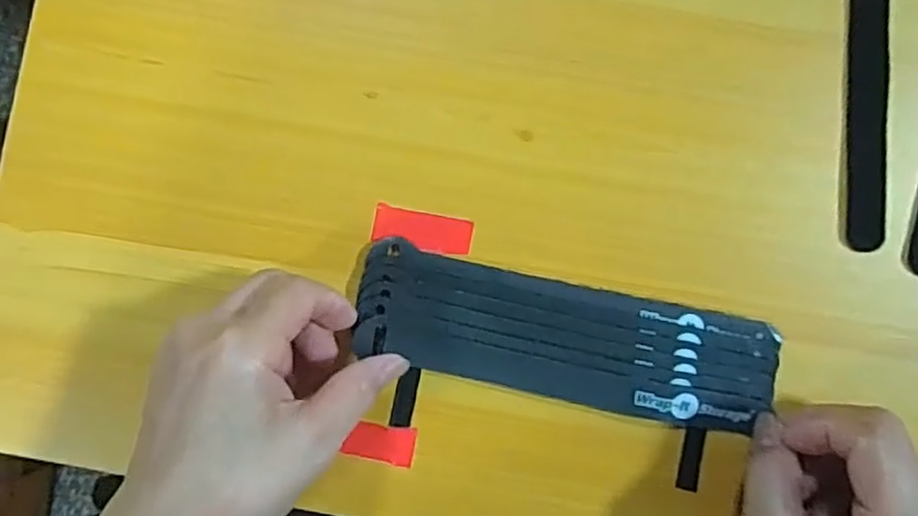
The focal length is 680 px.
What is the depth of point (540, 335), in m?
0.32
